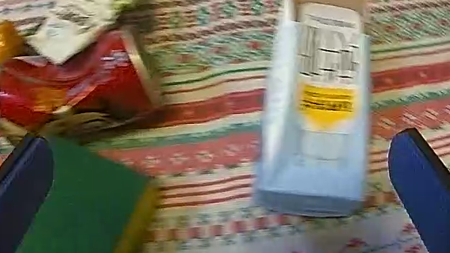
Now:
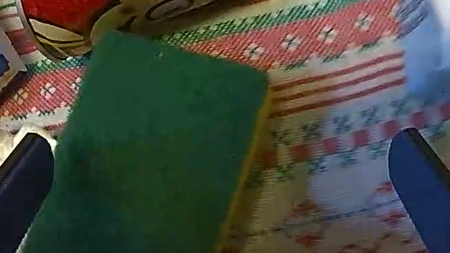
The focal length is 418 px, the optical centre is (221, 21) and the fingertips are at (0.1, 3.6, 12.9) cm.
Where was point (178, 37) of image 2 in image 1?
[97, 145]
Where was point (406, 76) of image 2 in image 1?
[252, 191]
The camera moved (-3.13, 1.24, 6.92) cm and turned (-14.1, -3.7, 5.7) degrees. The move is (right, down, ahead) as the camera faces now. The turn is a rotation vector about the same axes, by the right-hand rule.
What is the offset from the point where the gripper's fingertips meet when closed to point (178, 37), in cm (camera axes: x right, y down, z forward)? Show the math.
In image 1: (97, 145)
Lens distortion: too large to triangulate
Depth ≈ 16.7 cm
Right of the camera = (x − centre x) × depth ÷ focal length = (178 − 221) × 16.7 ÷ 418 = -1.7 cm
Down from the camera = (y − centre y) × depth ÷ focal length = (37 − 21) × 16.7 ÷ 418 = 0.6 cm
From the fingertips = (right, down, depth) − fingertips = (-1.7, 0.6, 16.7) − (0.1, 3.6, 12.9) = (-1.8, -3.0, 3.8) cm
Between the fingers? no
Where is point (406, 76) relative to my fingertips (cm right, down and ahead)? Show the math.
In image 1: (252, 191)
Lens distortion: too large to triangulate
Depth ≈ 13.8 cm
Right of the camera ≈ 6.6 cm
Down from the camera ≈ 2.0 cm
From the fingertips = (right, down, depth) − fingertips = (6.6, 2.0, 13.8) − (0.1, 3.6, 12.9) = (6.5, -1.6, 0.9) cm
Between the fingers? no
